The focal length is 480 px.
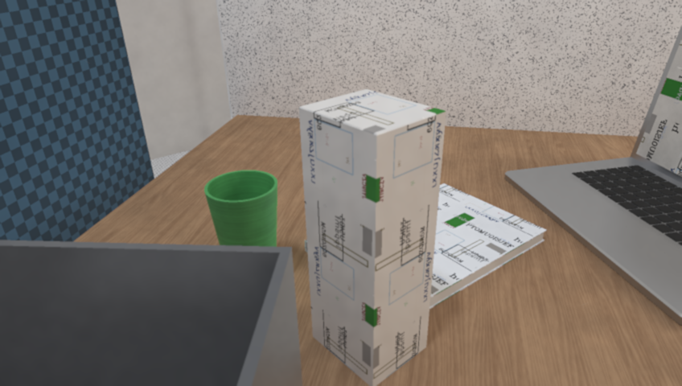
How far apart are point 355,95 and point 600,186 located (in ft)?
1.523

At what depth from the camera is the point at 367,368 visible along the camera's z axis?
0.380 metres

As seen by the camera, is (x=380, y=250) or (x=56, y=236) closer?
(x=380, y=250)

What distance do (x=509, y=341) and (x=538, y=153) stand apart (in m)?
0.460

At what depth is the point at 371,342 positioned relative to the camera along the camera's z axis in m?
0.363

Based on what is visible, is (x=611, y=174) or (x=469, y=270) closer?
(x=469, y=270)

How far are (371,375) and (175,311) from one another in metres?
0.171

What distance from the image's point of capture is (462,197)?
2.091ft

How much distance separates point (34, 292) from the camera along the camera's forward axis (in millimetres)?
283

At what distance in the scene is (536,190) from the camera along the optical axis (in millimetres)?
656

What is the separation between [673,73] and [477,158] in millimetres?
291

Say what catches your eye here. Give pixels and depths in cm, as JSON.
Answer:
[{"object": "cup", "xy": [245, 214], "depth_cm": 44.3}, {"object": "box", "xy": [371, 225], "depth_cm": 31.8}]

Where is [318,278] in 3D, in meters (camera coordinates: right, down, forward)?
(-0.019, 0.070, 0.395)

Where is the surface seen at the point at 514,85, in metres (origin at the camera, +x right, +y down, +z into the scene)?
(0.312, -0.193, 0.868)

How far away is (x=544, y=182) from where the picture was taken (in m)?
0.679

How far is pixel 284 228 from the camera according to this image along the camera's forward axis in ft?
1.982

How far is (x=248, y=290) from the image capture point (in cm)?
27.1

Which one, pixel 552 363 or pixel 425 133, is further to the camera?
pixel 552 363
